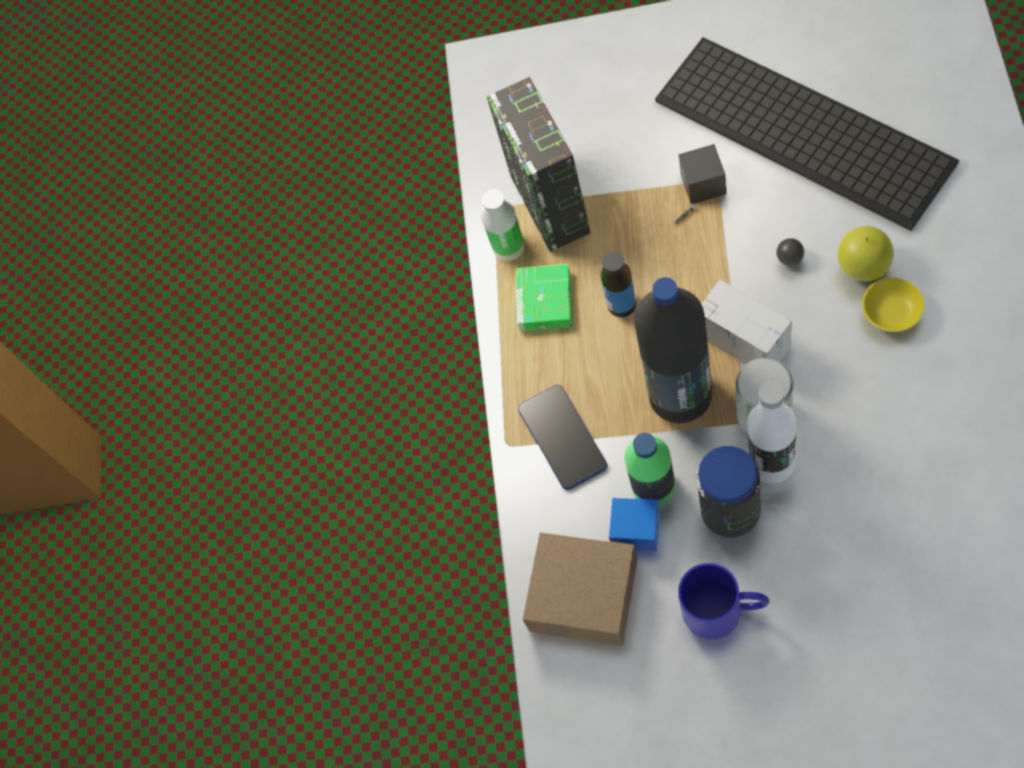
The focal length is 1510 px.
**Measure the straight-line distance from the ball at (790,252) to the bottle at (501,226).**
approximately 0.40 m

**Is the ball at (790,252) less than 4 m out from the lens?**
yes

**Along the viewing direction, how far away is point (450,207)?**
approximately 3.14 m

